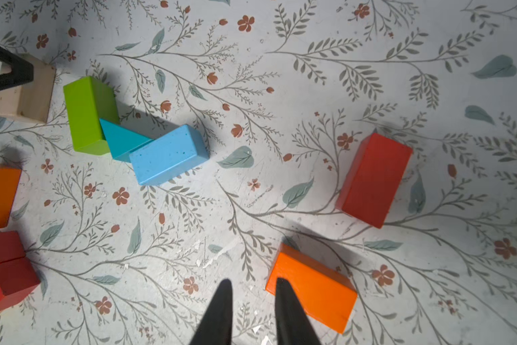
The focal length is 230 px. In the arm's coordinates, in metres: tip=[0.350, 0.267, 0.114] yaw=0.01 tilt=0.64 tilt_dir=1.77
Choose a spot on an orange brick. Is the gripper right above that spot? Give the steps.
Orange brick: pixel (312, 288)
Spot straight below the gripper: (273, 247)
Error right in the image: about 0.030 m
Error up in the image: about -0.020 m
Image right, in the arm's axes = (cos(yaw), sin(yaw)) = (cos(0.01), sin(0.01)) = (1.000, 0.010)
Image up, in the arm's axes = (-sin(yaw), cos(yaw)) = (-0.010, 1.000)
Move = error right * image right + error up * image up = 0.030 * (1.000, 0.010) + (-0.020) * (-0.010, 1.000) = (0.030, -0.020) m
Goal = tip + move = (0.350, 0.267) + (0.030, -0.020) = (0.380, 0.247) m
Distance to move = sqrt(0.030^2 + (-0.020)^2) = 0.036 m
Lined up (within 0.02 m)? 0.036 >= 0.02, so no
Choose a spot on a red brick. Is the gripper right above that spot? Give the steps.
Red brick: pixel (375, 179)
Spot straight below the gripper: (273, 247)
Error right in the image: about 0.077 m
Error up in the image: about 0.051 m
Image right, in the arm's axes = (cos(yaw), sin(yaw)) = (cos(0.01), sin(0.01)) = (1.000, 0.010)
Image up, in the arm's axes = (-sin(yaw), cos(yaw)) = (-0.010, 1.000)
Move = error right * image right + error up * image up = 0.077 * (1.000, 0.010) + 0.051 * (-0.010, 1.000) = (0.076, 0.052) m
Goal = tip + move = (0.350, 0.267) + (0.076, 0.052) = (0.426, 0.319) m
Distance to move = sqrt(0.076^2 + 0.052^2) = 0.092 m
Lined up (within 0.02 m)? 0.092 >= 0.02, so no
